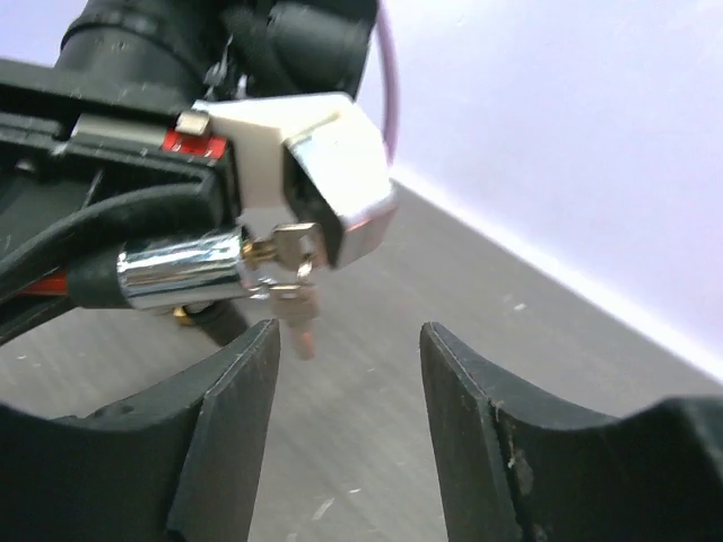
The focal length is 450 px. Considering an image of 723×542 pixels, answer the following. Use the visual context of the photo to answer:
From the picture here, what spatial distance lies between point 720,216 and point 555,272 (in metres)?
0.18

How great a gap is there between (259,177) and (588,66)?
50.1 cm

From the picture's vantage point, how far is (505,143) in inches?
23.33

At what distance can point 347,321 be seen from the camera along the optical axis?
42.2 centimetres

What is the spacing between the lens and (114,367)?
0.32 m

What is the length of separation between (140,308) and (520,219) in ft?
1.83

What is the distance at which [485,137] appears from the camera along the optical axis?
1.991ft

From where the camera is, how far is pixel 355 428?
0.33 m

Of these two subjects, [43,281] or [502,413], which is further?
[43,281]

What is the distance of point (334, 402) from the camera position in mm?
346

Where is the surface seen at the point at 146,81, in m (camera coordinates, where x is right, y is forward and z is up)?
(-0.077, 0.162, 0.072)

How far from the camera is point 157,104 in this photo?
0.471 ft

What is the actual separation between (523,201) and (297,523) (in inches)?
19.38

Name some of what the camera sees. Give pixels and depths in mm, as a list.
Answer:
- key [285, 242]: 147 mm

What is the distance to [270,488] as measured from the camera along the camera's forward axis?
0.28 meters

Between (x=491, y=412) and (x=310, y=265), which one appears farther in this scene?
(x=310, y=265)

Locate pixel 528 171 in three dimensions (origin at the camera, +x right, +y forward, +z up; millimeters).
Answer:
(229, 585, 139)
